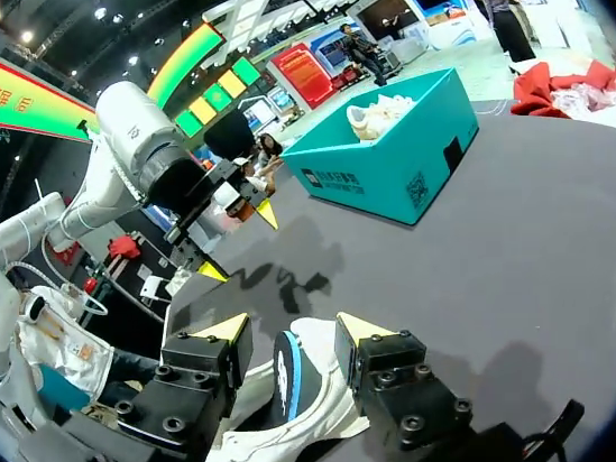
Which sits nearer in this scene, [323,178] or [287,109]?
[323,178]

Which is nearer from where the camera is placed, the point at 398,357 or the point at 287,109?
the point at 398,357

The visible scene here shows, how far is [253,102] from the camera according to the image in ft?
19.800

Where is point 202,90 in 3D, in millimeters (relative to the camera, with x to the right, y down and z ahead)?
(-3037, -4164, 5613)

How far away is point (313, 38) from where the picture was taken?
520.9 centimetres

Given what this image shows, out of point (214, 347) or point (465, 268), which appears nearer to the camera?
point (214, 347)

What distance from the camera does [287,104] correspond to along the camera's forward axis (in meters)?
6.103

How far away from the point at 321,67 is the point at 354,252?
6985 millimetres

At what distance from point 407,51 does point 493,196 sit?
6.147m

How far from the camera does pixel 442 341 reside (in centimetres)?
18.9

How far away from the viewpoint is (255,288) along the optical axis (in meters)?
0.481

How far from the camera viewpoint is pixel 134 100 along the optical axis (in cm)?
24.6

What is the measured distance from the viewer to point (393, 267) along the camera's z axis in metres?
0.302

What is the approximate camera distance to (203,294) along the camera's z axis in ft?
2.079

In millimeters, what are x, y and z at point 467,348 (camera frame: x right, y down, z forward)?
(151, 109, 166)

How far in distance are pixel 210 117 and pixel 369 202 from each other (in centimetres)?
717.3

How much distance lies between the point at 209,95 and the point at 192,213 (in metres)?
7.263

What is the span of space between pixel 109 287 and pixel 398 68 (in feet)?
20.245

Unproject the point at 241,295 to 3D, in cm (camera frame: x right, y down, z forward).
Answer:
(-14.4, 14.1, 49.3)

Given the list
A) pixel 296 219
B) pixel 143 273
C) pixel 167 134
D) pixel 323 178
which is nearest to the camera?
pixel 167 134

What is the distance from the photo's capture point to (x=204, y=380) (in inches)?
2.43

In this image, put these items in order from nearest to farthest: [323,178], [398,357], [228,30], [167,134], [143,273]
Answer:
[398,357] < [167,134] < [323,178] < [143,273] < [228,30]

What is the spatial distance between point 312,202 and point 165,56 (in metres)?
6.940
